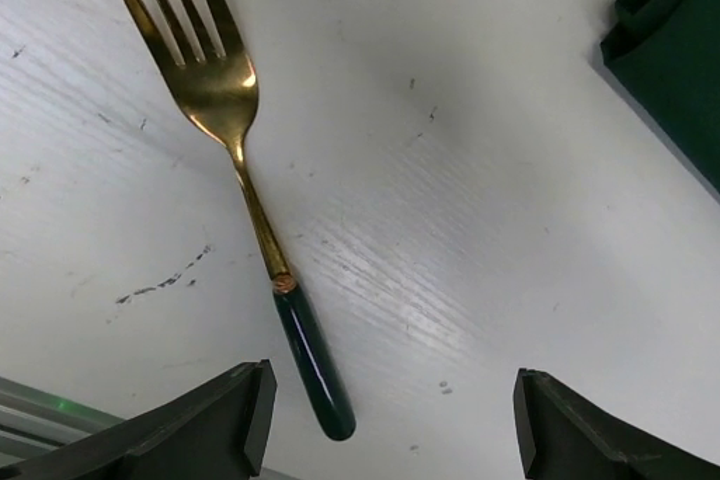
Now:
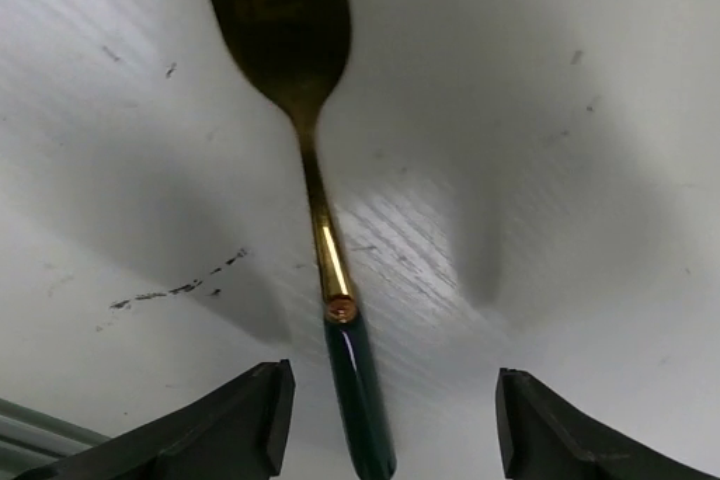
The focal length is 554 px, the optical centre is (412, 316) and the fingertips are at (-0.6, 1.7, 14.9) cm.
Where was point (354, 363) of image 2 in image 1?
[299, 327]
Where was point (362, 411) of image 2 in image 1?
[314, 371]
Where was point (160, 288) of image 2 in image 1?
[151, 283]
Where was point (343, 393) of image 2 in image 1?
[298, 356]
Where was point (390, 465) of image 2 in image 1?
[350, 422]
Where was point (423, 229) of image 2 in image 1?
[334, 217]
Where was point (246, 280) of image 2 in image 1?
[213, 270]
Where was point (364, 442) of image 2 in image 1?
[322, 399]
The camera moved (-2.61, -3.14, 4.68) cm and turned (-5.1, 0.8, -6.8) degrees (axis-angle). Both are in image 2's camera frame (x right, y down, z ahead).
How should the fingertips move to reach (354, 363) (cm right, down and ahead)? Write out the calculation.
Match in image 1: (299, 327)
Lens distortion: small
With the camera's turn undone = (299, 327) rotated by (5.1, -0.8, 6.8) degrees = (293, 264)
Disparity in y = 264 − 363 = -99 px
Pixels from centre = 264 − 316 = -52 px
Depth = (focal length × move down − pixels from centre × move ahead) ÷ disparity = (554 × (-3.14) − (-52) × 4.68) ÷ (-99) = (-1739.56 − (-243.36)) ÷ (-99) = -1496.2 ÷ (-99) = 15.1 cm
Right of the camera = (x − centre x) × depth ÷ focal length = (354 − 412) × 15.1 ÷ 554 = -1.6 cm
Down from the camera = (y − centre y) × depth ÷ focal length = (363 − 316) × 15.1 ÷ 554 = 1.3 cm
From the fingertips = (right, down, depth) − fingertips = (-1.6, 1.3, 15.1) − (-0.6, 1.7, 14.9) = (-1.0, -0.4, 0.2) cm
Would closing now pinch that exact spot? yes
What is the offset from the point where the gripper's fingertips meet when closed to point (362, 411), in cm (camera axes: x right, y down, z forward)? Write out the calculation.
Match in image 1: (314, 371)
Lens distortion: small
With the camera's turn undone = (314, 371) rotated by (5.1, -0.8, 6.8) degrees = (304, 309)
Disparity in y = 309 − 411 = -102 px
Pixels from centre = 309 − 316 = -7 px
Depth = (focal length × move down − pixels from centre × move ahead) ÷ disparity = (554 × (-3.14) − (-7) × 4.68) ÷ (-102) = (-1739.56 − (-32.76)) ÷ (-102) = -1706.8 ÷ (-102) = 16.7 cm
Right of the camera = (x − centre x) × depth ÷ focal length = (362 − 412) × 16.7 ÷ 554 = -1.5 cm
Down from the camera = (y − centre y) × depth ÷ focal length = (411 − 316) × 16.7 ÷ 554 = 2.9 cm
From the fingertips = (right, down, depth) − fingertips = (-1.5, 2.9, 16.7) − (-0.6, 1.7, 14.9) = (-0.9, 1.2, 1.8) cm
Would closing now pinch that exact spot? no
